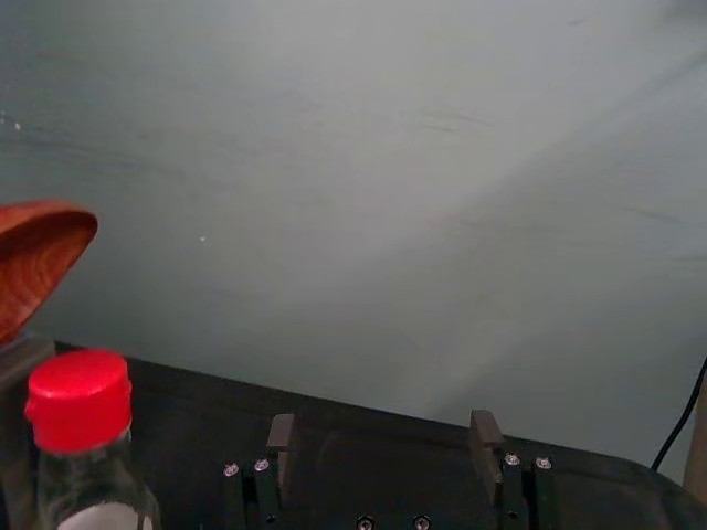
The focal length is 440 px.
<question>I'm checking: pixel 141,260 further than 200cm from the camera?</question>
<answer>Nope</answer>
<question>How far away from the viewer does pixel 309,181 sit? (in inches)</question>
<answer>26</answer>
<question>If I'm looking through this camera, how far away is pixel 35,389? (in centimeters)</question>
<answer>14</answer>
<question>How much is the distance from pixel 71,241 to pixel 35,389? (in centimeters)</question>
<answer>6</answer>
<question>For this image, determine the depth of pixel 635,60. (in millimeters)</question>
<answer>554</answer>
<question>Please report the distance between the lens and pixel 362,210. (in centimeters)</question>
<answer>66</answer>
